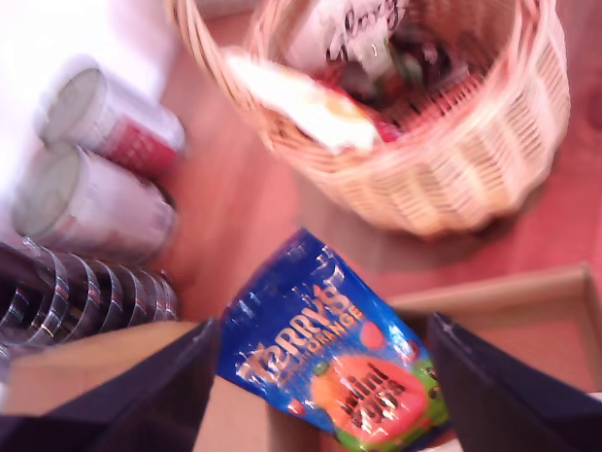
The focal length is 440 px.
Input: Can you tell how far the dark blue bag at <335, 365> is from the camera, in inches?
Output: roughly 10.6 inches
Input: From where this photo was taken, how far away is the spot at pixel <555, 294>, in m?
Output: roughly 0.263 metres
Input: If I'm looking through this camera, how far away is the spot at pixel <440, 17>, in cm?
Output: roughly 33.5 centimetres
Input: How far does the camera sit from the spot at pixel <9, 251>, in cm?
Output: roughly 36.8 centimetres
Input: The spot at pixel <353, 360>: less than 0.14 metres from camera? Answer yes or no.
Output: no
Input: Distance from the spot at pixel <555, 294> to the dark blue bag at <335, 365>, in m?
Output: roughly 0.140 metres
